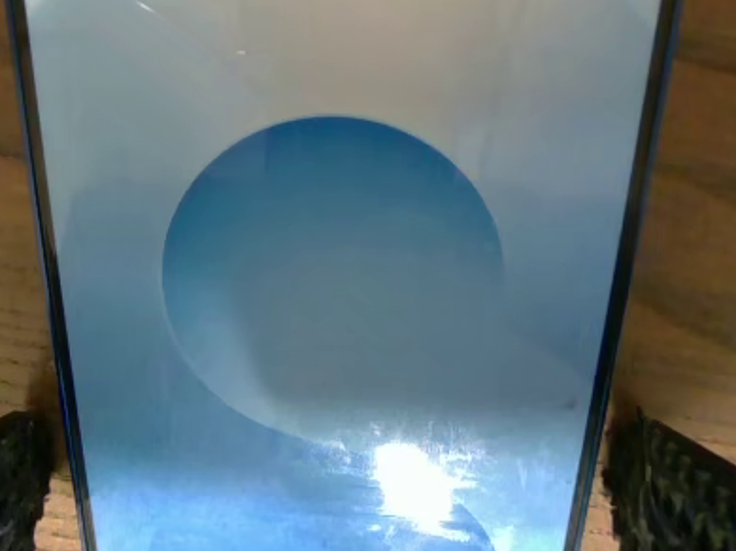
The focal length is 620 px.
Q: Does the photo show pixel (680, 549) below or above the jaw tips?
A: Below
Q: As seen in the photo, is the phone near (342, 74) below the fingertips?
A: No
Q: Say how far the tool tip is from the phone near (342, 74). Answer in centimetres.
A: Around 5.7 centimetres
